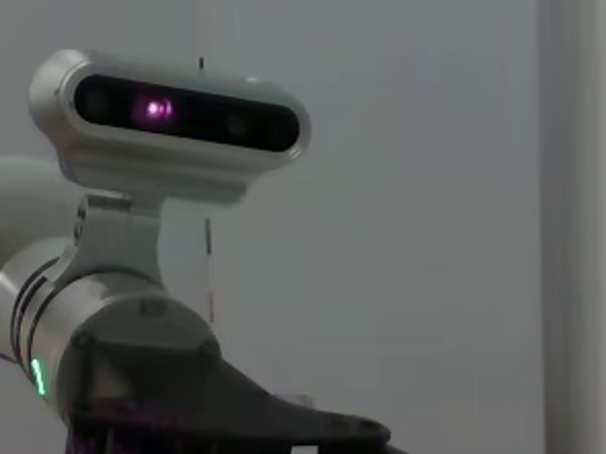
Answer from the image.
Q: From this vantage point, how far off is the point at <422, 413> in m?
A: 1.44 m
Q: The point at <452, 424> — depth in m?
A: 1.44 m
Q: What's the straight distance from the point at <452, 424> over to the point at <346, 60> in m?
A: 0.43 m
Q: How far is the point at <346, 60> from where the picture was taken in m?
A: 1.40 m
